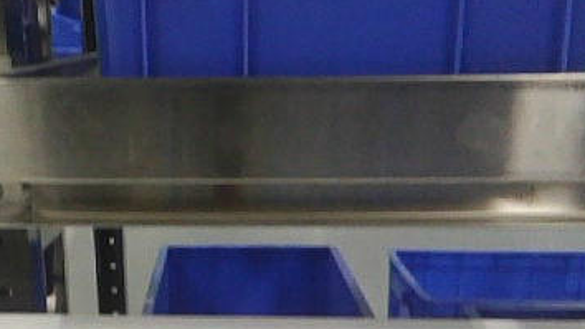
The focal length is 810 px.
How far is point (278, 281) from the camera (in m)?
1.439
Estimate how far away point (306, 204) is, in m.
0.572
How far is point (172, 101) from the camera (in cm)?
53.3
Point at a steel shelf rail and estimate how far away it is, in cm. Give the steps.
Pixel: (347, 144)
Edges: (334, 78), (334, 222)
Size in pixels = 222 - 78 = 144 px
Real size: about 10.2 cm
Depth = focal length * real size / size in pixels = 810 * 10.2 / 144 = 57.4 cm
